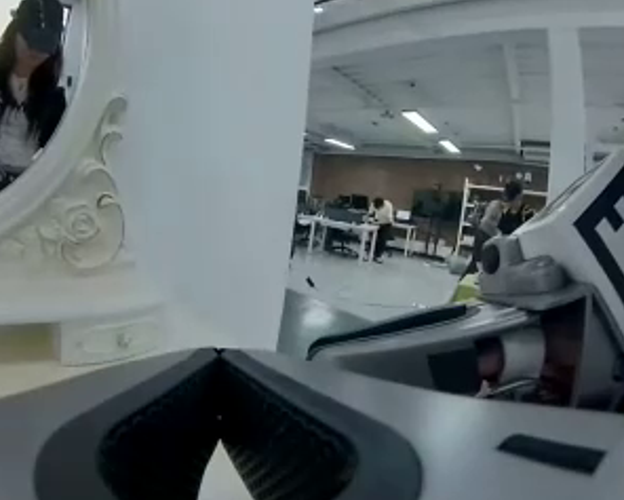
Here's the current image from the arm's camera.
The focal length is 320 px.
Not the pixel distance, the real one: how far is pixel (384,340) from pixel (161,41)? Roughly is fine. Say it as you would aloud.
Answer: Sixty-two centimetres.
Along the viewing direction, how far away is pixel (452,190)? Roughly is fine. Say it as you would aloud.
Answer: Six hundred ten centimetres.
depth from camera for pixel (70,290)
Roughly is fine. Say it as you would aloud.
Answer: Forty-three centimetres.
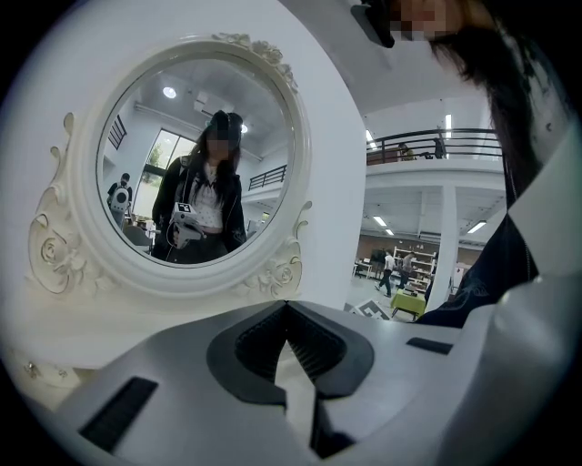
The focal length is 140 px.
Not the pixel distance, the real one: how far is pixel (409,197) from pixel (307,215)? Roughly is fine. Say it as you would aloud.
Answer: Three hundred fifty-eight centimetres.
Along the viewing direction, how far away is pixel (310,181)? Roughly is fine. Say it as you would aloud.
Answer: Forty-two centimetres.
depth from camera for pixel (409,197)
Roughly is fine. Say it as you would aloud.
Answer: Two hundred fifty-nine centimetres.
